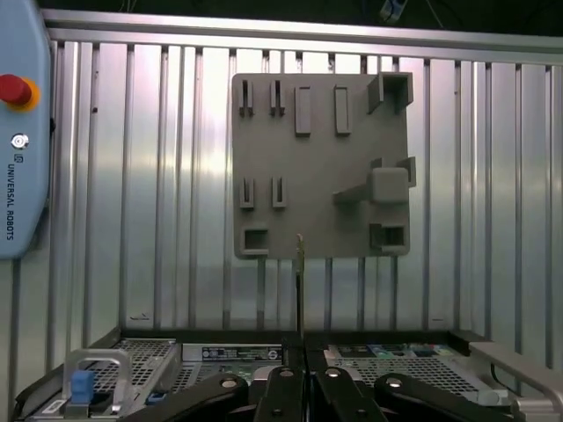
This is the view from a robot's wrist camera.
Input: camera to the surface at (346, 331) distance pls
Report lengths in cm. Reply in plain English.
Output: Looking through the camera, the surface at (346, 331) is about 39.6 cm away.
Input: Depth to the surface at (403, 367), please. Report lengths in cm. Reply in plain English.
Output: Relative to the camera, the surface at (403, 367) sits at a depth of 33.4 cm.
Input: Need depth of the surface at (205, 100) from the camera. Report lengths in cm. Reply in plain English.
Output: Looking through the camera, the surface at (205, 100) is about 40.9 cm away.
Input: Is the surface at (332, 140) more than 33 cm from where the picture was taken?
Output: Yep
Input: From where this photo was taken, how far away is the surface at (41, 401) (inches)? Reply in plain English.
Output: The surface at (41, 401) appears at a camera distance of 9.6 in.
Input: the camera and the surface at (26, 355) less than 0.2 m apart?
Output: Nope
